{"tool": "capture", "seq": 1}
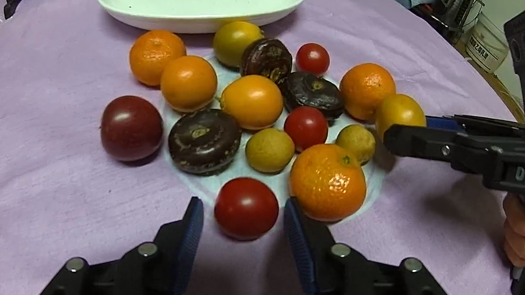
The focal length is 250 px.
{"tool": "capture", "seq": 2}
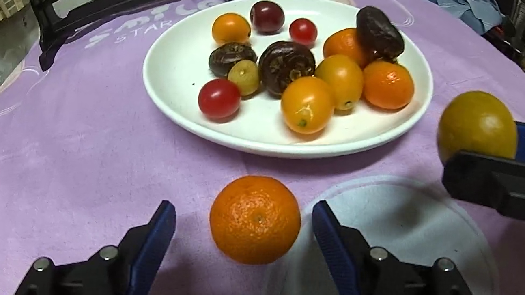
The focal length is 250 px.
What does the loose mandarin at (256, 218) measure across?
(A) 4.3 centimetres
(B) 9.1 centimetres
A
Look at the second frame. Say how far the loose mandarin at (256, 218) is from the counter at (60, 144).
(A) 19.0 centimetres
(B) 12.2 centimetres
A
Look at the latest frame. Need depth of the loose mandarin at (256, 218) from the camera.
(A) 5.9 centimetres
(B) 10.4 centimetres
B
